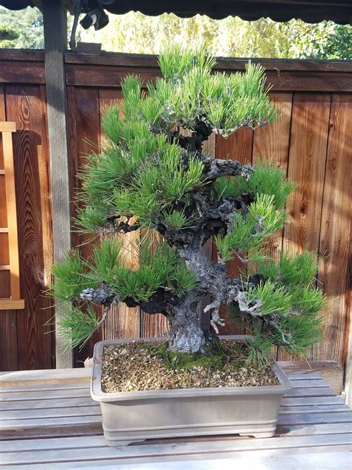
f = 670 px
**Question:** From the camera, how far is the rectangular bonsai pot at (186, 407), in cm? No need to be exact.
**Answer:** 184 cm

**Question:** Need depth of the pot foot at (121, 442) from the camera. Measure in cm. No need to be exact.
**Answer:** 184 cm

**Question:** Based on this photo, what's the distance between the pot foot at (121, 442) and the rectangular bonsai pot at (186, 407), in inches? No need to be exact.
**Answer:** 8 in

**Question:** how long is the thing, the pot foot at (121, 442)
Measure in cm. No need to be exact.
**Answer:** 11 cm

